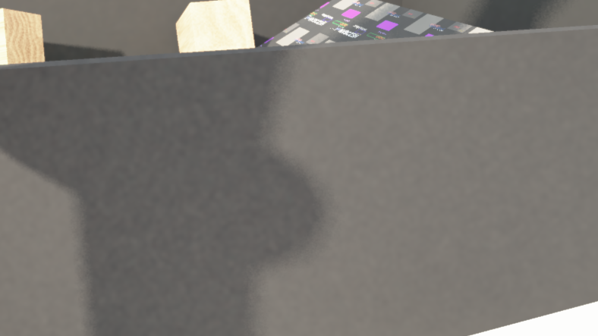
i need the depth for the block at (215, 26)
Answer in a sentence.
Its depth is about 21.2 inches.
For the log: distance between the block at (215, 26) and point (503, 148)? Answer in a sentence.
It's about 10.4 inches.
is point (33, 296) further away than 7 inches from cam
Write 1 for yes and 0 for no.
1
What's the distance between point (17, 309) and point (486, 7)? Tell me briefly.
19.0 inches or so.
